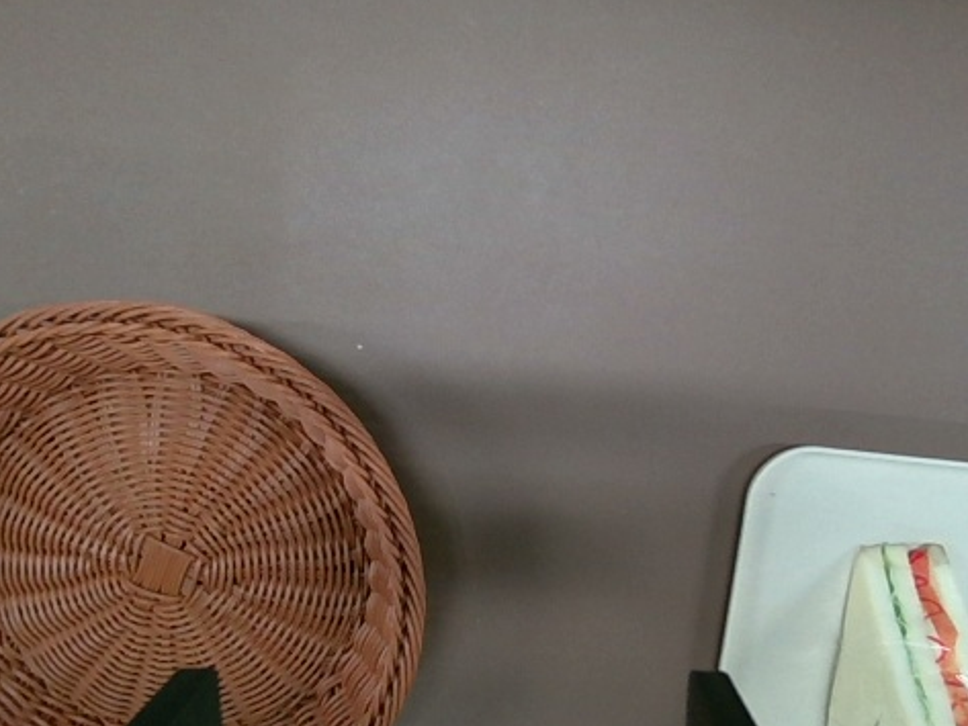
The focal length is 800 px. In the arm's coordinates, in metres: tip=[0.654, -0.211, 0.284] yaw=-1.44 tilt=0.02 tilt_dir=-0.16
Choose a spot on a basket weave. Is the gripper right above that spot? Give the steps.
Basket weave: at (119, 497)
Spot straight below the gripper: (491, 446)
Gap right in the picture ≈ -0.203 m
Gap up in the picture ≈ -0.023 m
Picture right, in the arm's axes = (cos(yaw), sin(yaw)) = (cos(-1.44), sin(-1.44)) = (0.130, -0.991)
Picture up, in the arm's axes = (-sin(yaw), cos(yaw)) = (0.991, 0.130)
Move = gap right * picture right + gap up * picture up = -0.203 * (0.130, -0.991) + (-0.023) * (0.991, 0.130) = (-0.049, 0.198) m
Goal = tip + move = (0.654, -0.211) + (-0.049, 0.198) = (0.605, -0.013) m
Length of the move = sqrt((-0.049)^2 + 0.198^2) = 0.204 m
Lined up (within 0.02 m)? 0.204 >= 0.02, so no
